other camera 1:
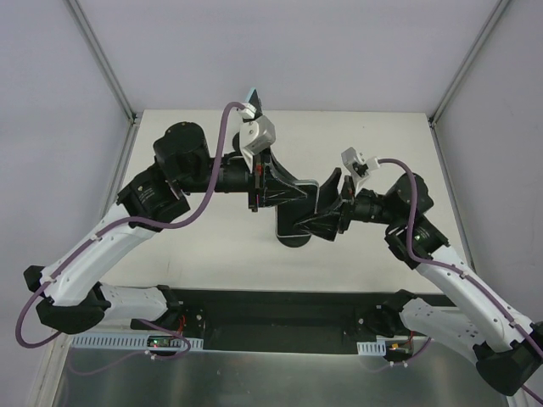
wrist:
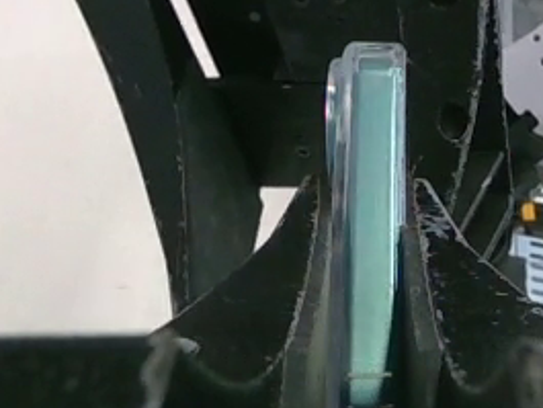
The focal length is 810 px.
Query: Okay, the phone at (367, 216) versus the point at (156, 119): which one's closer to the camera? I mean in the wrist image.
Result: The phone at (367, 216) is nearer.
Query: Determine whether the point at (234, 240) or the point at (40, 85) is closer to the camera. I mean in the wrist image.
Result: The point at (234, 240), I think.
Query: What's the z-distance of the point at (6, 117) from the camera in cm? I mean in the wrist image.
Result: Looks like 67.4 centimeters.
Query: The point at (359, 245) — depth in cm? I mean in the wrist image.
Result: Estimated at 11.0 centimeters.
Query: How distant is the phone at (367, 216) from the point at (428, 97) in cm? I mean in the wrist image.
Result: Somewhere around 9.9 centimeters.
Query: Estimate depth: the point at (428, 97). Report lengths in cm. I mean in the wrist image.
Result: It's roughly 20.1 centimeters from the lens.
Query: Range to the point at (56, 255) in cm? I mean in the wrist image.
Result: 62.2 centimeters, roughly.
